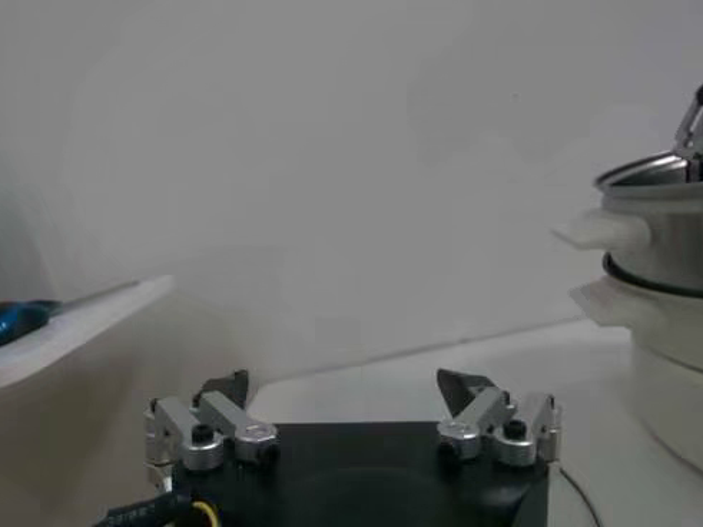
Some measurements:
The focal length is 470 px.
**Let me check the distance from the spot at (438, 146) to the spot at (410, 267). (Unit: m)**
0.174 m.

**Does the spot at (438, 146) fall at a range of less than 0.5 m from the camera? Yes or no?**
No.

**At what distance from the camera does the spot at (196, 151) appear, in m?**
0.688 m.

**What's the camera's distance to the spot at (523, 175), in m?**
0.663 m.

**0.37 m — is the spot at (410, 267) closer than that to the camera? Yes or no?**
No.

**What's the camera depth reading for the spot at (540, 284), in m?**
0.687 m.

**Quick one: depth of the spot at (513, 304), in m?**
0.695 m.

**Does the spot at (421, 370) sit beyond the 0.3 m mark from the camera? Yes or no?**
Yes.

